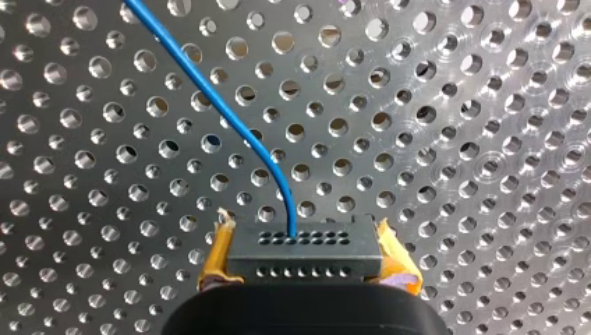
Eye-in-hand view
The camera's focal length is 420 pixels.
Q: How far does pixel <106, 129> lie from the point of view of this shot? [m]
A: 0.193 m
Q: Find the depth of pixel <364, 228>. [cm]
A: 12.2 cm
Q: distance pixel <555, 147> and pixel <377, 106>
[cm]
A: 9.0 cm
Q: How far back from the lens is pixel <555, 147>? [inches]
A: 8.0 in
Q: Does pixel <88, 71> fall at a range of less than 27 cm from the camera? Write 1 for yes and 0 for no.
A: 1
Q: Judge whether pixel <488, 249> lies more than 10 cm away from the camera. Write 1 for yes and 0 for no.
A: 1
